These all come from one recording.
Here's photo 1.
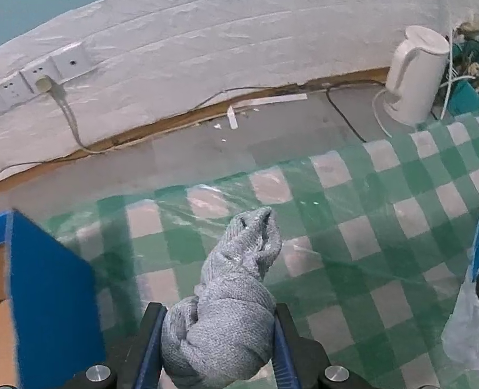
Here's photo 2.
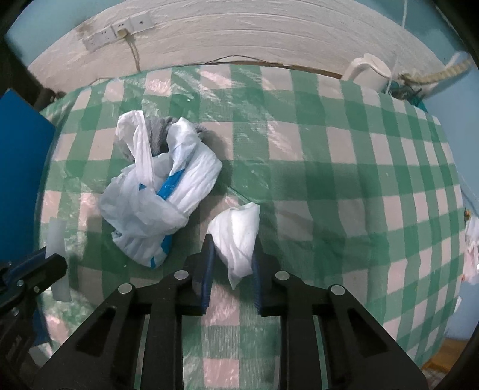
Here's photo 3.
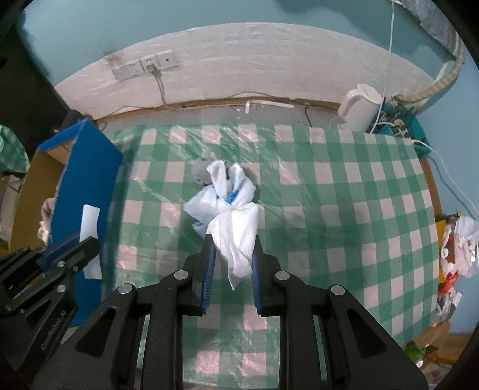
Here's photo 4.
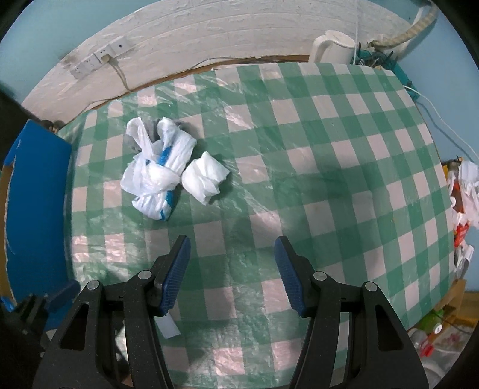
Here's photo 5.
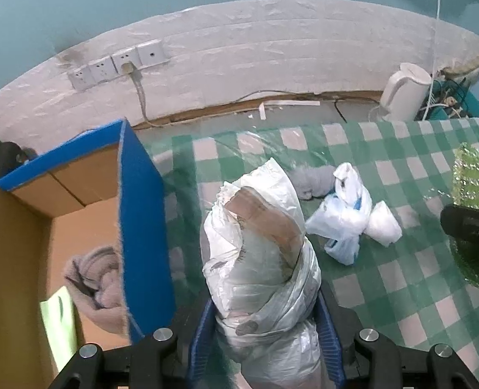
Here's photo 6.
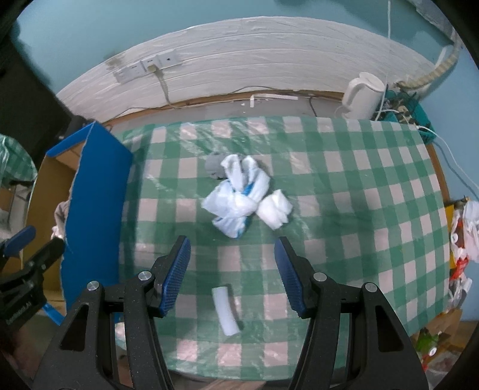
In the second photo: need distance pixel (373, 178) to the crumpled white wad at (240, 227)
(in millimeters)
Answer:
Between pixel (373, 178) and the crumpled white wad at (240, 227), the distance is 146 millimetres.
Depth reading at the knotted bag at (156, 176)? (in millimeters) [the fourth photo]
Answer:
The distance from the camera to the knotted bag at (156, 176) is 173 millimetres.
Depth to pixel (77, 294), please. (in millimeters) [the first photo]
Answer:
Judging by eye, pixel (77, 294) is 221 millimetres from the camera.
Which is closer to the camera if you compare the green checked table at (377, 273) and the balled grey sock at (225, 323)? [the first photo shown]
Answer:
Of the green checked table at (377, 273) and the balled grey sock at (225, 323), the one in front from the camera's view is the balled grey sock.
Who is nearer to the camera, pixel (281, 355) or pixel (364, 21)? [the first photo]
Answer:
Of pixel (364, 21) and pixel (281, 355), the one nearer the lens is pixel (281, 355).
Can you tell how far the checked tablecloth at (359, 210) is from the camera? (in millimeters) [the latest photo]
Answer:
The distance between the camera and the checked tablecloth at (359, 210) comes out to 235 millimetres.
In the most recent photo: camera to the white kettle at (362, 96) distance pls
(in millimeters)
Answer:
From the lens, the white kettle at (362, 96) is about 510 millimetres away.
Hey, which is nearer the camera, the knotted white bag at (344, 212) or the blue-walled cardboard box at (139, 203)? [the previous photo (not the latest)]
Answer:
Checking the knotted white bag at (344, 212) against the blue-walled cardboard box at (139, 203), the one with less depth is the blue-walled cardboard box.
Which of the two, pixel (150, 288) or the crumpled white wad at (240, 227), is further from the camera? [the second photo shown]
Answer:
Looking at pixel (150, 288) and the crumpled white wad at (240, 227), the one further back is the crumpled white wad at (240, 227).
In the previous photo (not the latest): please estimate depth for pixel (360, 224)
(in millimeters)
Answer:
The z-distance from the camera to pixel (360, 224) is 253 millimetres.
